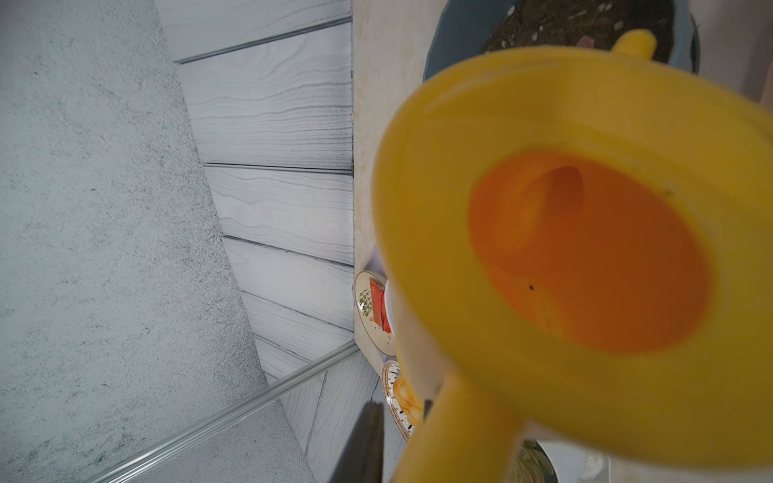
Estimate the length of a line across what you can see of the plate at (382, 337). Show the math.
Actual size: about 17.1 cm
Edges: (365, 271), (380, 350)
Size in pixels = sqrt((380 - 365)^2 + (350 - 271)^2) = 80 px
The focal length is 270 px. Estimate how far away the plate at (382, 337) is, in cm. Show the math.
Depth = focal length * actual size / size in pixels = 270 * 17.1 / 80 = 57.7 cm
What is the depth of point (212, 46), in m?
0.372
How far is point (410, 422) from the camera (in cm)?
55.3
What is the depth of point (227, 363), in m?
0.626
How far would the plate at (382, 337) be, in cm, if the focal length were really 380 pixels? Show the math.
Depth = focal length * actual size / size in pixels = 380 * 17.1 / 80 = 81.2 cm
